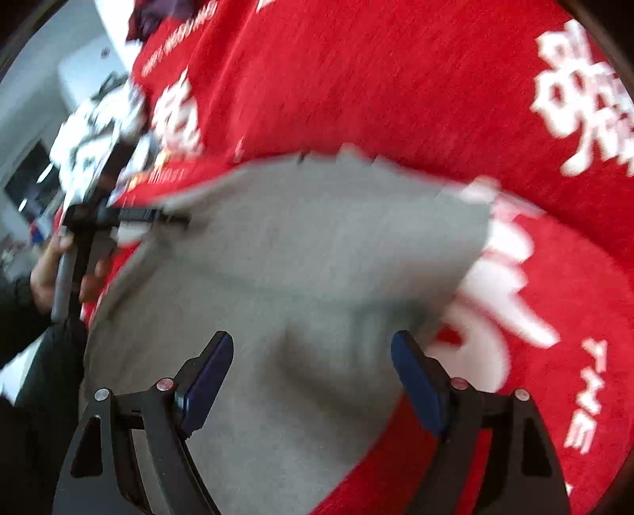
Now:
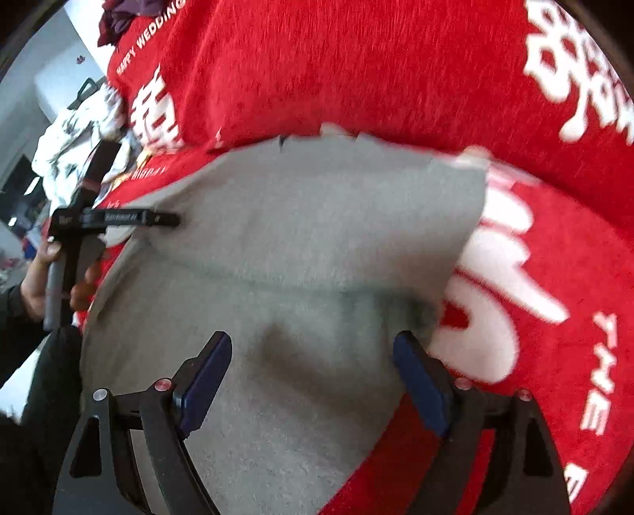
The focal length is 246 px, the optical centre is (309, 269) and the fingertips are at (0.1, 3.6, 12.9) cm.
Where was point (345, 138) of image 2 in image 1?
[362, 162]
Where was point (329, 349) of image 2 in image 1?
[340, 357]
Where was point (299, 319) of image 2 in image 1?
[310, 330]
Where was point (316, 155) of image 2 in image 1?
[333, 176]
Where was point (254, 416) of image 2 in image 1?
[260, 419]
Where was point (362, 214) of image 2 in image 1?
[374, 236]
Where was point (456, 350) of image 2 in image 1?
[450, 364]
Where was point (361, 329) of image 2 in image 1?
[369, 341]
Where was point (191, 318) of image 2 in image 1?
[205, 322]
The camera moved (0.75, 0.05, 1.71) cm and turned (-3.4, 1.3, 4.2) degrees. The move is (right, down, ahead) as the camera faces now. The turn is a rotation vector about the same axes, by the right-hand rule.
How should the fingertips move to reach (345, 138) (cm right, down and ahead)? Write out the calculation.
In image 1: (362, 162)
Lens distortion: too large to triangulate
Depth by eye ≈ 27.5 cm
Right of the camera ≈ 4.5 cm
Down from the camera ≈ -16.4 cm
From the fingertips = (right, down, depth) − fingertips = (4.5, -16.4, 27.5) − (0.1, 3.6, 12.9) = (4.4, -20.0, 14.6) cm
Between the fingers? no
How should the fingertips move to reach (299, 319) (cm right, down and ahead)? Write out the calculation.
In image 1: (310, 330)
Lens distortion: small
Without the rotation = (310, 330) rotated by (3.4, -1.3, -4.2) degrees = (308, 315)
Parallax in x = 308 − 299 = 9 px, too small to triangulate
Depth by eye ≈ 14.6 cm
Right of the camera = (x − centre x) × depth ÷ focal length = (299 − 309) × 14.6 ÷ 246 = -0.6 cm
Down from the camera = (y − centre y) × depth ÷ focal length = (319 − 269) × 14.6 ÷ 246 = 3.0 cm
From the fingertips = (right, down, depth) − fingertips = (-0.6, 3.0, 14.6) − (0.1, 3.6, 12.9) = (-0.7, -0.6, 1.7) cm
Between the fingers? no
